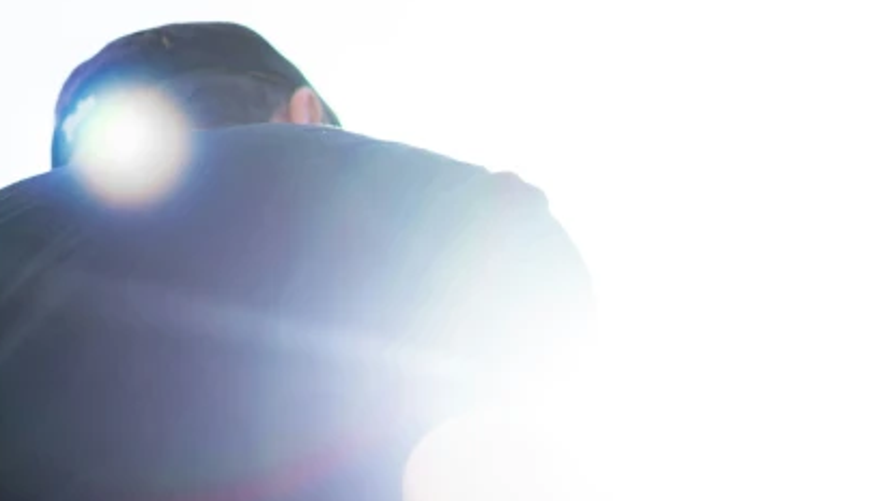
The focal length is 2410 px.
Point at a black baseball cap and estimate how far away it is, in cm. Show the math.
Pixel: (177, 61)
Edges: (65, 82), (280, 52)
Apparent span = sqrt((280 - 65)^2 + (82 - 52)^2) = 217 px
Actual span: about 16.0 cm
Distance from the camera = focal length * actual span / apparent span = 2410 * 16.0 / 217 = 177.7 cm
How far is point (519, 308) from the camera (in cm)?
127.5
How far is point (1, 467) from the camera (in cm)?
123.6
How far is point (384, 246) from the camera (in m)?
1.313
